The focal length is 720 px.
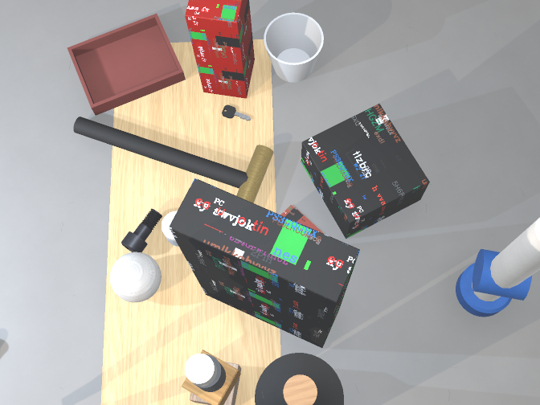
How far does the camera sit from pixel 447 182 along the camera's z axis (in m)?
1.025

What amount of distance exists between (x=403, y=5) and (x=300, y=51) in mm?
181

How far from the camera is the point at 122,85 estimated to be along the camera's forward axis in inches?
42.70

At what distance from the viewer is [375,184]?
37.29 inches

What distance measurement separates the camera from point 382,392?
93.4cm

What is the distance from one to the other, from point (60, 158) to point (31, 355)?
0.925 feet

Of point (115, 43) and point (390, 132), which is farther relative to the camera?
point (115, 43)

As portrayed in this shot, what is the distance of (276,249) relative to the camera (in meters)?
0.673

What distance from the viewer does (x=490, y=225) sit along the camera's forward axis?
39.47 inches

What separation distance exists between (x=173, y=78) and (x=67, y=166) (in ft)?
0.660

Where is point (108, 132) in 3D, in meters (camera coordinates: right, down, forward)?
(-0.232, -0.099, 1.035)

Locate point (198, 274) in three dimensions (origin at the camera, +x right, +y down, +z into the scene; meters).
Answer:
(-0.085, 0.085, 0.855)

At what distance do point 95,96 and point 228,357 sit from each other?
1.431 feet

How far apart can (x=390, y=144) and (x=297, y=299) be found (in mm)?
328

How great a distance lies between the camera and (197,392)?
0.842 m

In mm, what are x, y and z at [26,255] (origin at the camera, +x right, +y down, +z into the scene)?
(-339, 73, 1007)

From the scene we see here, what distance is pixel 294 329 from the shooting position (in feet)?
3.000

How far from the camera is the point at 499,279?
0.836 meters

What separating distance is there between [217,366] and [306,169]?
1.135 feet
